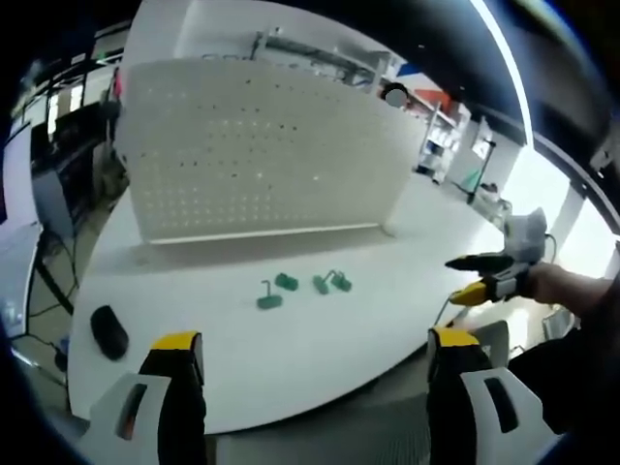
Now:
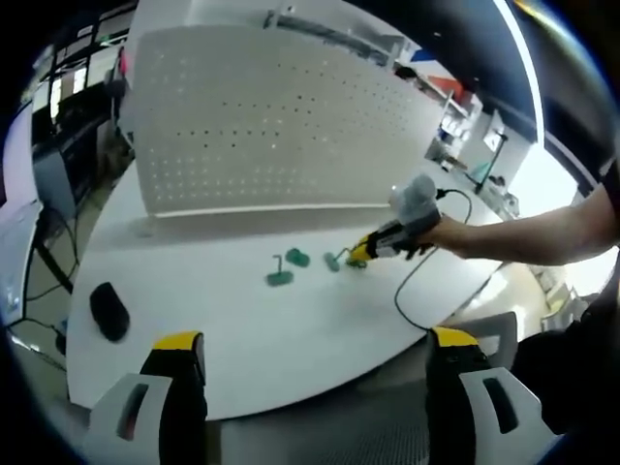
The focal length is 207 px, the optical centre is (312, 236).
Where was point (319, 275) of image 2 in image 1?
[307, 298]
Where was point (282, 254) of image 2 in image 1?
[271, 279]
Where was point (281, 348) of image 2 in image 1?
[273, 367]
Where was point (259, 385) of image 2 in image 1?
[253, 402]
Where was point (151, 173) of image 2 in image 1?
[145, 202]
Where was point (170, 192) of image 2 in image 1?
[163, 220]
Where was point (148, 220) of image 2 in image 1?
[144, 246]
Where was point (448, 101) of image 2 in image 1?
[435, 113]
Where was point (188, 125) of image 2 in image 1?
[178, 155]
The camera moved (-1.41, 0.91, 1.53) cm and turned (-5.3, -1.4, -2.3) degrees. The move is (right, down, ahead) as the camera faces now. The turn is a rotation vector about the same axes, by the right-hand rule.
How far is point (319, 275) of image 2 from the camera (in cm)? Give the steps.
Same point in image 1: (307, 298)
Lens distortion: small
Corrected for the turn = (307, 298) rotated by (5.3, 1.4, 2.3) degrees = (310, 277)
Disparity in x = 310 − 319 = -9 px, too small to triangulate
Depth by eye ≈ 36.8 cm
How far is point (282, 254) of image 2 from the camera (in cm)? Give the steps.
Same point in image 1: (271, 279)
Lens distortion: small
Corrected for the turn = (271, 279) rotated by (5.3, 1.4, 2.3) degrees = (276, 258)
Disparity in x = 276 − 282 = -6 px, too small to triangulate
Depth by eye ≈ 38.0 cm
